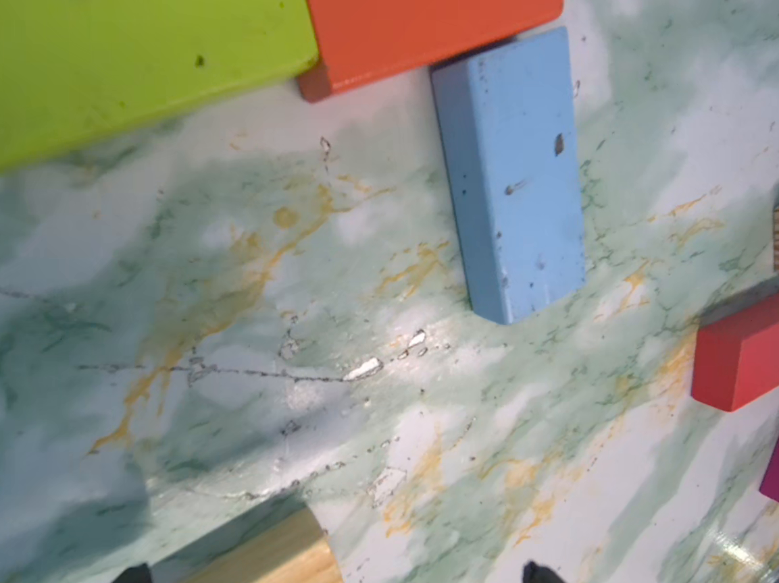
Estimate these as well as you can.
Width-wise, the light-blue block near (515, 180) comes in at 0.031 meters.
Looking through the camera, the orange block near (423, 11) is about 0.087 meters away.
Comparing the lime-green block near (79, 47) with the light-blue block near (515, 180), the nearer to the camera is the lime-green block.
